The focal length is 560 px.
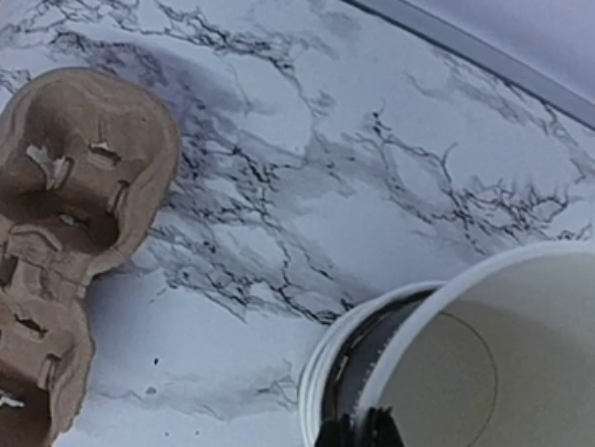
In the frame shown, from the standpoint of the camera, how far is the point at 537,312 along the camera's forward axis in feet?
0.435

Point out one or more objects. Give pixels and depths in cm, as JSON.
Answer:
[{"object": "top cup", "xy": [539, 405], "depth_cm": 14.9}, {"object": "cup carrier", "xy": [33, 260], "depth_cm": 25.6}, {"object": "bench", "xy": [331, 147], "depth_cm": 34.1}]

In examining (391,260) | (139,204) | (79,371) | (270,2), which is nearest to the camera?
(79,371)

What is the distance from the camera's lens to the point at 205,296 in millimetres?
310

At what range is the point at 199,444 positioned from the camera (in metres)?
0.291

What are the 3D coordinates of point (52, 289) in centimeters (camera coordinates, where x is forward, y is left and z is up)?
(26.1, 12.3, -3.5)

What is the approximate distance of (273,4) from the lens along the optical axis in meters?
0.361

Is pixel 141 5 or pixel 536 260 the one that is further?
pixel 141 5

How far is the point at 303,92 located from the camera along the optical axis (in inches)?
13.67

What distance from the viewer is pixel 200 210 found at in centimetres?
32.2

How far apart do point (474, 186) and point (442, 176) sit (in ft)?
0.076

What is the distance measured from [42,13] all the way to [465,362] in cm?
34.0

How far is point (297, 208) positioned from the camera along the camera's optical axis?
0.329m

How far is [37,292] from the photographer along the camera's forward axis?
0.258 meters

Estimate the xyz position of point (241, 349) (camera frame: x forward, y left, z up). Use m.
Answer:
(0.306, 0.032, -0.070)

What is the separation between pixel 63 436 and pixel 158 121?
183mm

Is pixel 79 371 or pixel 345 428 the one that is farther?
pixel 79 371

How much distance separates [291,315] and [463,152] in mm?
154
